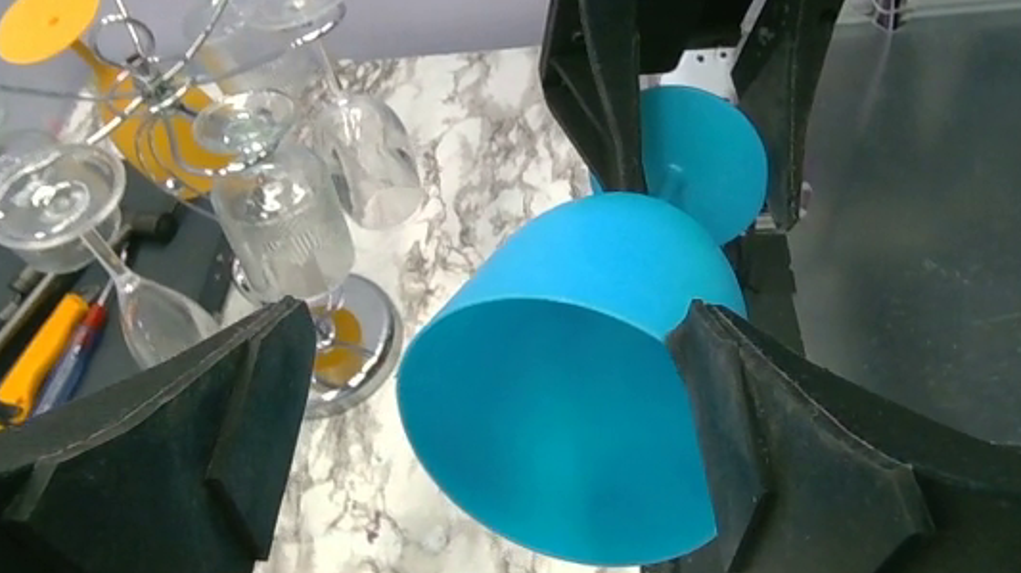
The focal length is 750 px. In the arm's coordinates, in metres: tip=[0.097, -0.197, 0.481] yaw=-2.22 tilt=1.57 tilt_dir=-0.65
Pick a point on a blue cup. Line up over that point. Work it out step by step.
Blue cup: at (546, 414)
Spot straight below the gripper: (545, 471)
Error right in the image: about 0.001 m
Error up in the image: about 0.016 m
Image right, in the arm's axes = (cos(yaw), sin(yaw)) = (cos(-2.22), sin(-2.22)) = (-0.605, -0.797)
Image up, in the arm's axes = (-sin(yaw), cos(yaw)) = (0.797, -0.605)
Move = error right * image right + error up * image up = 0.001 * (-0.605, -0.797) + 0.016 * (0.797, -0.605) = (0.012, -0.010) m
New position = tip + move = (0.097, -0.197) + (0.012, -0.010) = (0.109, -0.207) m
Distance to move = sqrt(0.012^2 + (-0.010)^2) = 0.016 m
Lined up before moving (within 0.02 m)? 0.016 < 0.02, so yes
